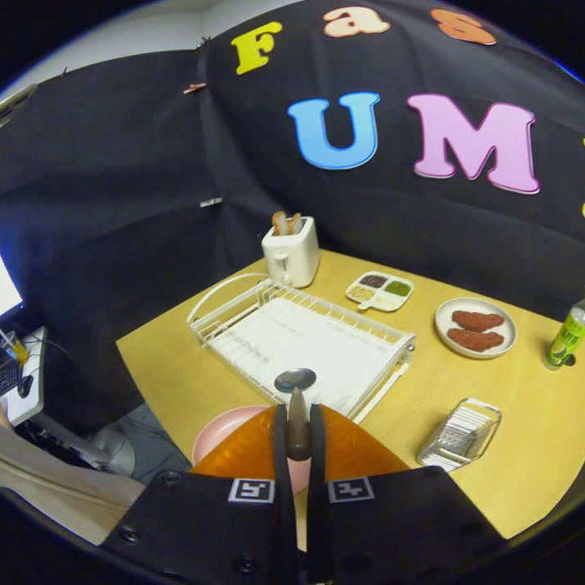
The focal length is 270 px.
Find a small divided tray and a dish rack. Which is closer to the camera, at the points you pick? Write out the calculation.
Small divided tray: pixel (381, 291), depth ≈ 66.4 cm
Dish rack: pixel (303, 339), depth ≈ 55.9 cm
Compare the depths: 55.9 < 66.4
Answer: dish rack
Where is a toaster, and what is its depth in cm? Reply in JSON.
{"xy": [290, 250], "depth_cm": 67.3}
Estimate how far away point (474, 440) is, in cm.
28.3
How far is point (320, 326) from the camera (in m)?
0.588
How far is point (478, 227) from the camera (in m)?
0.592
